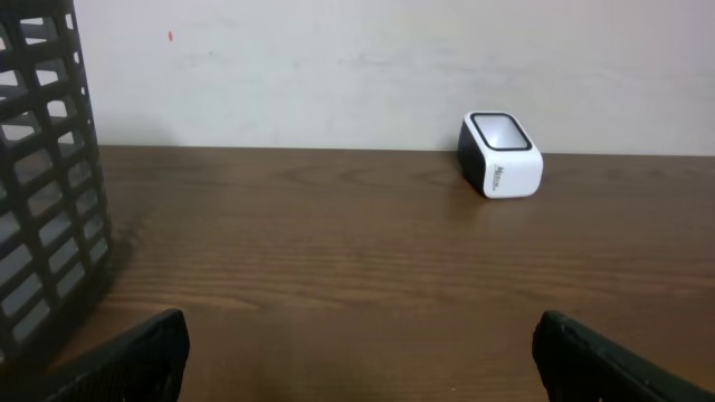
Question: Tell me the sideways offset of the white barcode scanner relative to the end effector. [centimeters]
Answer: right: 18.2

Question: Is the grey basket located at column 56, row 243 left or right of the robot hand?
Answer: left

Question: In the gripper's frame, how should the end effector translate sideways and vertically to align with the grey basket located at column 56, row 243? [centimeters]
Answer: left: 20.4, down: 5.9

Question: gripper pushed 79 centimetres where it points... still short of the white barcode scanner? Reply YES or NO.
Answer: NO

